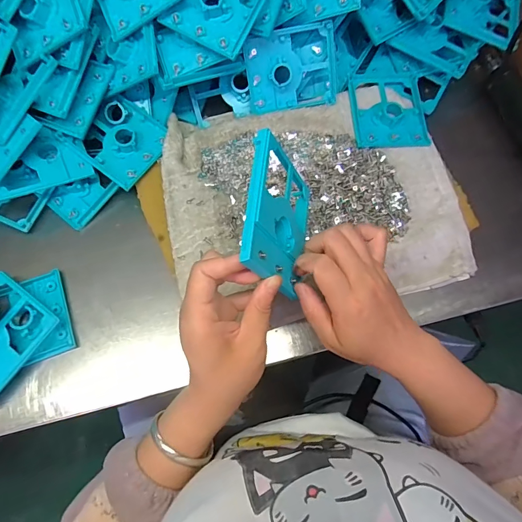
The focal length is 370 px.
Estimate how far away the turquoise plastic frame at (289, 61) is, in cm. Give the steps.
Edges: (246, 74), (335, 61)
True span ≈ 11.8 cm
Span in the image = √((335 − 246)² + (74 − 61)²) = 90 px
Depth = focal length × true span / span in the image = 370 × 11.8 / 90 = 48.5 cm
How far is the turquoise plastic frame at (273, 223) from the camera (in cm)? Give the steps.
Edges: (265, 129), (294, 298)
True span ≈ 14.4 cm
Span in the image = √((294 − 265)² + (298 − 129)²) = 171 px
Depth = focal length × true span / span in the image = 370 × 14.4 / 171 = 31.2 cm
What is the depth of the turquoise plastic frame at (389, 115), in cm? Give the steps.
Edges: (350, 112), (423, 112)
True span ≈ 9.9 cm
Span in the image = 423 − 350 = 73 px
Depth = focal length × true span / span in the image = 370 × 9.9 / 73 = 50.2 cm
